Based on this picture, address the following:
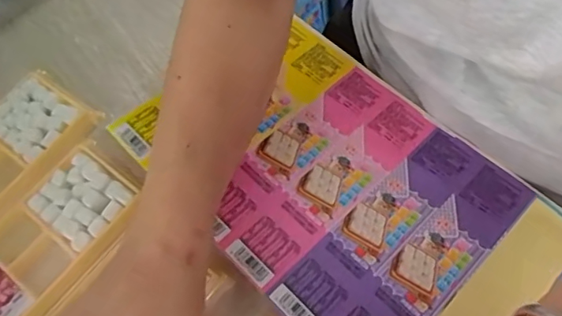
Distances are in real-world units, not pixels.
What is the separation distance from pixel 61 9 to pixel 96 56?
72 millimetres

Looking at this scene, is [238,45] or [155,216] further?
[238,45]

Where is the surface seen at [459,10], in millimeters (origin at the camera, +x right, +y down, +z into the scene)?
(88, -72, 240)

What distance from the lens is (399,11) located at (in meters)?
0.303

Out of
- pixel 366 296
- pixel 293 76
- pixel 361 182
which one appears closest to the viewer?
pixel 366 296

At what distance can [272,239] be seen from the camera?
32.5cm

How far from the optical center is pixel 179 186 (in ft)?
0.906

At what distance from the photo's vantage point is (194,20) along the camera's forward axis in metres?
0.322

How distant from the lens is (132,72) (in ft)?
1.392

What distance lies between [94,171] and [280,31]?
0.541 ft

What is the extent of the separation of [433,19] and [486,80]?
0.197 feet

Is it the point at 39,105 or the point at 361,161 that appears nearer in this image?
the point at 361,161

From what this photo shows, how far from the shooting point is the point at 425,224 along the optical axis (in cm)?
32.6

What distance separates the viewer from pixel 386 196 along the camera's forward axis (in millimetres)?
337

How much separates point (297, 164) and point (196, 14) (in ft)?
0.388

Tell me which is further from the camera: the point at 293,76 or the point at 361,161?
the point at 293,76

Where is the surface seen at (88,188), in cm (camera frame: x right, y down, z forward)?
(-13.3, 2.1, 37.1)

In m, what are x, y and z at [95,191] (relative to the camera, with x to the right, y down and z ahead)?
(-0.128, 0.022, 0.370)

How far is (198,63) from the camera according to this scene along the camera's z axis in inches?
11.88

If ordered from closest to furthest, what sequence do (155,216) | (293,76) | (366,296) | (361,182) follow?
(155,216) < (366,296) < (361,182) < (293,76)

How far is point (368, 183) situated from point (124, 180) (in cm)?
17.0

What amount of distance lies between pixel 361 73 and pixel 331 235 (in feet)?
0.450

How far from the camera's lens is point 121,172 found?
0.371 meters
